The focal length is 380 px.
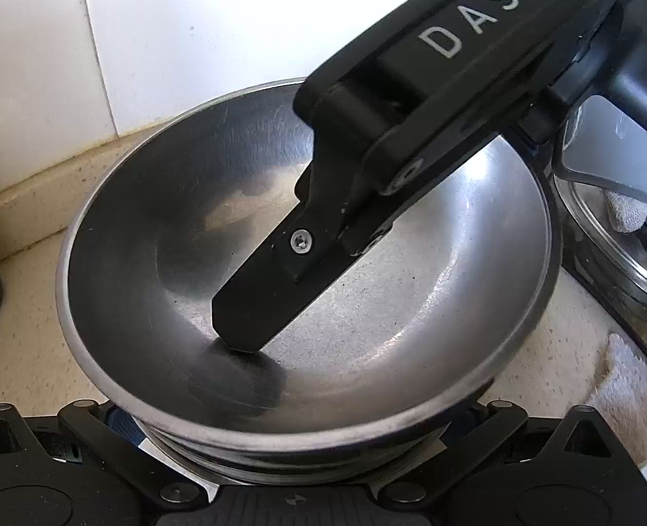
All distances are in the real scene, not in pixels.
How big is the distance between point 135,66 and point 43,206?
0.329 feet

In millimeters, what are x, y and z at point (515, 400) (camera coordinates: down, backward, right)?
(53, -134, 79)

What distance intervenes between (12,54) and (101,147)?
0.09 meters

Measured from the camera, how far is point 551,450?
0.06 metres

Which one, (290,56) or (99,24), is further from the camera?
(290,56)

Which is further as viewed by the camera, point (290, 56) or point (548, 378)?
point (290, 56)

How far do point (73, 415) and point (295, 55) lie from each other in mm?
251

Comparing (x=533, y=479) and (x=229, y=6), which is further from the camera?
(x=229, y=6)

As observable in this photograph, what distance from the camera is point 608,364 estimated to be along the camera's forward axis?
0.467 feet

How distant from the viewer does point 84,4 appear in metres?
0.14

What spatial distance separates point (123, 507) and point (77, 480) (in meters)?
0.01

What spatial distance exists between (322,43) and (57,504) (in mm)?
287

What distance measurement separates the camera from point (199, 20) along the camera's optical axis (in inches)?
7.44

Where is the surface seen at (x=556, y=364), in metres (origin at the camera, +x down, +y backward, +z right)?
(0.043, -0.145, 0.106)

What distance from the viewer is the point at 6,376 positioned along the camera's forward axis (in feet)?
0.42

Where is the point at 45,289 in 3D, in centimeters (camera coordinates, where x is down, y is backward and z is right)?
(1.2, -16.6, -14.9)

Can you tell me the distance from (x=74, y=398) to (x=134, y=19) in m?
0.20

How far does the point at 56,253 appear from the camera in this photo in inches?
7.31

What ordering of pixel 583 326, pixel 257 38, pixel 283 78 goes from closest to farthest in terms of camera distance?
pixel 583 326
pixel 257 38
pixel 283 78

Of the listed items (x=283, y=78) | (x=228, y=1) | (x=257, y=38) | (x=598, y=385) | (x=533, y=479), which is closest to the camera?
(x=533, y=479)

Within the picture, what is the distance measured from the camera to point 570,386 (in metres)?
0.14

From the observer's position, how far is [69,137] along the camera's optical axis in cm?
18.5

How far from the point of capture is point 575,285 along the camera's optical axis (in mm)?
179
